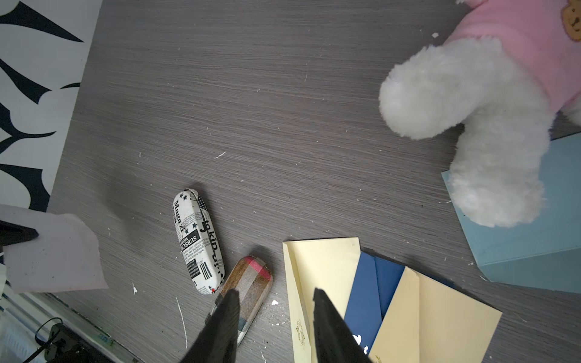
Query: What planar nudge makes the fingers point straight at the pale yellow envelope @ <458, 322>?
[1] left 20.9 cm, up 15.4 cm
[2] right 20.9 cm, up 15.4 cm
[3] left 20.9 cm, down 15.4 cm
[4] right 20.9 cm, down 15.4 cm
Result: 4
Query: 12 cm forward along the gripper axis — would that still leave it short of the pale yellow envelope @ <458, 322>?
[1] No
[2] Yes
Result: 1
